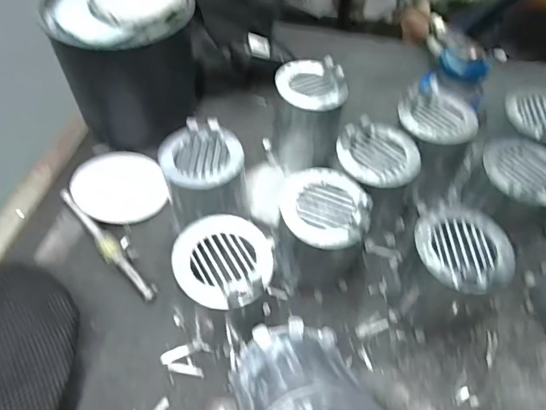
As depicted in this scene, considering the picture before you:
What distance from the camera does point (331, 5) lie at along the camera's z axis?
88.37 inches

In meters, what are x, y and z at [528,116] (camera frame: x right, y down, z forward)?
(0.302, -0.105, 0.536)

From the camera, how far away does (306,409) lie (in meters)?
0.243

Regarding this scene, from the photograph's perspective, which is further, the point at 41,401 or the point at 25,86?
the point at 25,86

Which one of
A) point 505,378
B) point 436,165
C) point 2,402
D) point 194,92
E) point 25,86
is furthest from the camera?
point 25,86

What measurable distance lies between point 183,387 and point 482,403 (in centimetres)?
29.4

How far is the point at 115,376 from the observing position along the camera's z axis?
432 mm

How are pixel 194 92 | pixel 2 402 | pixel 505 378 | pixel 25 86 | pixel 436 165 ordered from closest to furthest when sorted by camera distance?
1. pixel 2 402
2. pixel 505 378
3. pixel 436 165
4. pixel 194 92
5. pixel 25 86

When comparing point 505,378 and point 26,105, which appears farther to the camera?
point 26,105

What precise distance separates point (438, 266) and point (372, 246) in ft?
0.462

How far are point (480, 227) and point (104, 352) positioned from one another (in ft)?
1.283

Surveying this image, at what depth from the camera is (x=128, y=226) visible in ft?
1.777

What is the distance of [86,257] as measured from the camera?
1.677 feet

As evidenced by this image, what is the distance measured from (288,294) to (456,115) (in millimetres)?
287

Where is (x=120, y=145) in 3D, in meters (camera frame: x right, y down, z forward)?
(-0.216, -0.085, 0.620)

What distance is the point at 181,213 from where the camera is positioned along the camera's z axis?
18.72 inches

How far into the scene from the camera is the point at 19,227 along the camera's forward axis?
535 millimetres

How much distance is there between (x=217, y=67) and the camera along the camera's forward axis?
68.3 cm

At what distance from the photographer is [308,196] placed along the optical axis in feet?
1.460

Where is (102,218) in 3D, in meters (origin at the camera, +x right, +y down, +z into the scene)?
(-0.209, 0.017, 0.533)

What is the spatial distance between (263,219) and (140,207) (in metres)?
0.159

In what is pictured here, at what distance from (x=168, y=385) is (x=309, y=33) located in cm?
70.3

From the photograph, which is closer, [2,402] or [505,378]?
[2,402]
